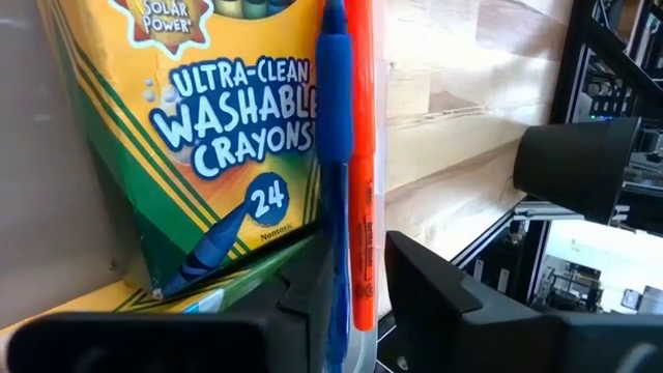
Report the depth value at the orange pen at pixel (361, 155). In cm, please. Tell me briefly.
Answer: Maybe 10.9 cm.
Range to the yellow-green crayon box at pixel (207, 155)? In cm, please. Tell me briefly.
Answer: Depth: 8.7 cm.
Taking depth into account, what's the distance between the orange pen at pixel (361, 155) and the blue pen at pixel (334, 155)? In cm, please. Tell me briefly.
Answer: About 1.0 cm, straight-line.
How far into the scene is the blue pen at pixel (334, 155), counting from the camera? In cm, please. Tell me briefly.
Answer: Maybe 10.5 cm.
